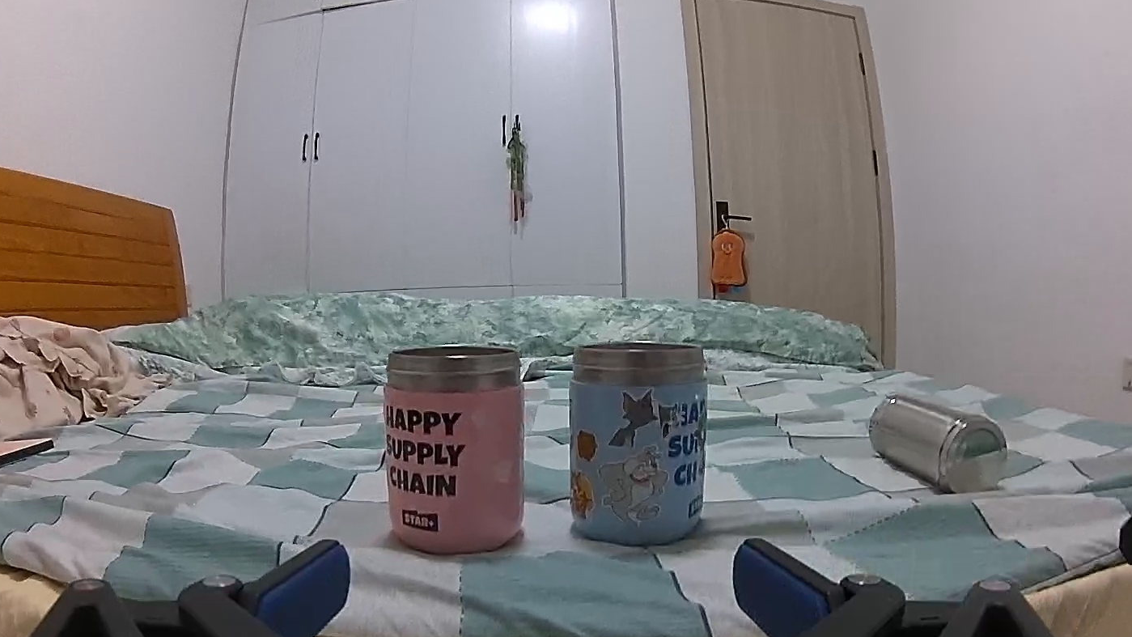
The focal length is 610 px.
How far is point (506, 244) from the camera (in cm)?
237.6
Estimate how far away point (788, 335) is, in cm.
121.7
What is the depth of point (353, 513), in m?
0.394
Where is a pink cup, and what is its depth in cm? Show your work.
Location: (455, 450)
Endpoints: (386, 450), (522, 450)
Apparent span = 522 - 386 = 136 px
Physical span ≈ 7.8 cm
Depth = focal length × physical span / apparent span = 610 × 7.8 / 136 = 35.0 cm
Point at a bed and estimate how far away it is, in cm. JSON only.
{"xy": [562, 603], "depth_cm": 25.4}
